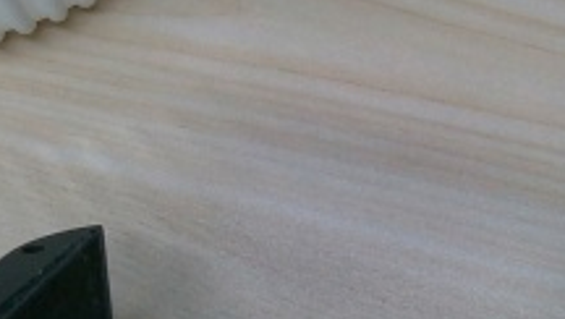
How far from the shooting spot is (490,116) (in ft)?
0.416

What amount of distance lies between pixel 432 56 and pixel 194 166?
2.44 inches

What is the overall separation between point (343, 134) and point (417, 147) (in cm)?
1.7

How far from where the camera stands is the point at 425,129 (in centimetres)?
12.7

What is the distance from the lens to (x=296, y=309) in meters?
0.110

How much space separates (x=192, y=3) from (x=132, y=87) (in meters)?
0.029

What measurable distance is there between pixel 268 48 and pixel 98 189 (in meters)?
0.052

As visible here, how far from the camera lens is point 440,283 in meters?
0.109

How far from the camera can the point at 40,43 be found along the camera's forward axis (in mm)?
151

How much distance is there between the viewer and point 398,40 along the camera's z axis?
0.140 m

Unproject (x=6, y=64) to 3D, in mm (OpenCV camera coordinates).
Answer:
(-68, -23, 149)

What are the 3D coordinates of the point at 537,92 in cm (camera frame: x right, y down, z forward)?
(5.9, -1.5, 12.9)

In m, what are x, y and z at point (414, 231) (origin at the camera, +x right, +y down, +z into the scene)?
(0.027, 0.015, 0.115)

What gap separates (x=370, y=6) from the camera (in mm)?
147

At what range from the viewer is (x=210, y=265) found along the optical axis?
4.58 inches

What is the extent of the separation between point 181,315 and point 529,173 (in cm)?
7.8

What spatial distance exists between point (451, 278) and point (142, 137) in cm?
7.5

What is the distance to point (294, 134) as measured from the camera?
0.130 meters
